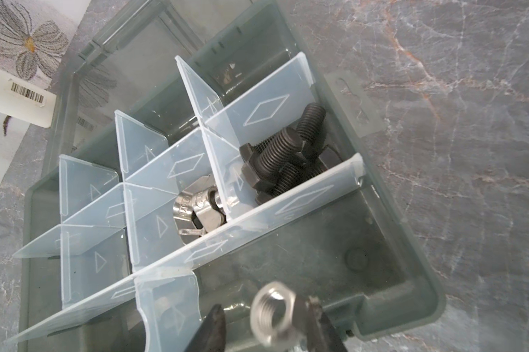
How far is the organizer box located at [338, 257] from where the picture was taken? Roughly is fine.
About 153mm.

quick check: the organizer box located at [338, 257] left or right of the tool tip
Right.

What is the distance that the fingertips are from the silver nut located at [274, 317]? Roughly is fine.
About 25mm.

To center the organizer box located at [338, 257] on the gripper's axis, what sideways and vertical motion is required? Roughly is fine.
Right: 49mm; down: 22mm.

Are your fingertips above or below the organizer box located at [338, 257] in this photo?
Below.

